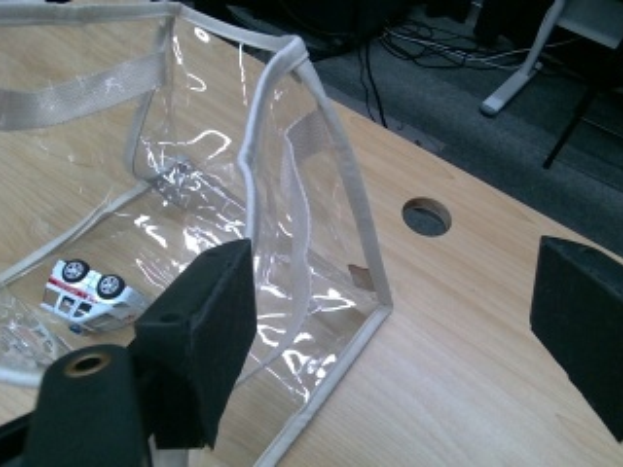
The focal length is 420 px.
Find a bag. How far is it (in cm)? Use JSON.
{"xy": [146, 141], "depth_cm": 35.6}
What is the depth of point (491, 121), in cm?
160.0
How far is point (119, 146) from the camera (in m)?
0.40
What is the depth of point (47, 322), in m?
0.30
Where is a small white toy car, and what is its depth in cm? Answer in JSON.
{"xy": [90, 296], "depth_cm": 27.2}
